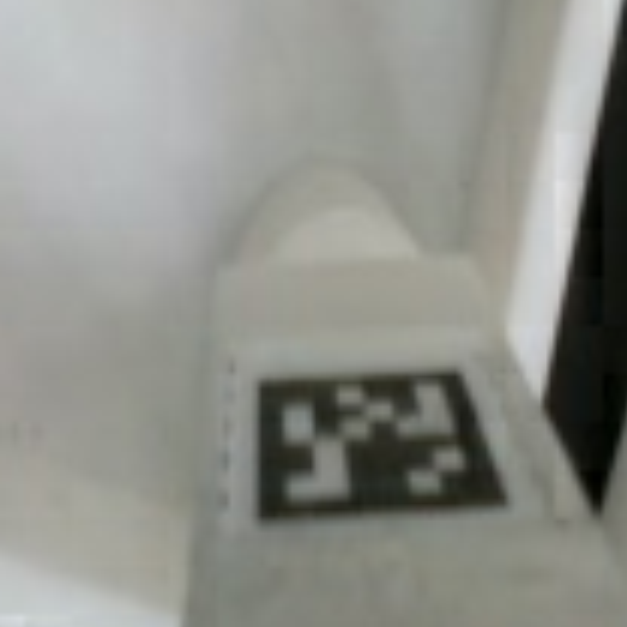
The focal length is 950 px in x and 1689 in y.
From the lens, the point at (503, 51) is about 14.7 cm away.
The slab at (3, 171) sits 14.3 cm from the camera.
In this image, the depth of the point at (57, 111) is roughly 14.3 cm.
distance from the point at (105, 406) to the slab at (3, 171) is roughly 2.5 cm
